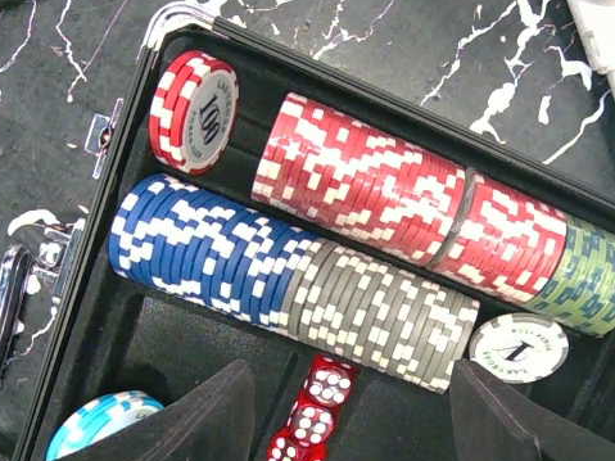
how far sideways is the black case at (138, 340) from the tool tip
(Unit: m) 0.09 metres left
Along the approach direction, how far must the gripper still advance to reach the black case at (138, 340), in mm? 55 millimetres
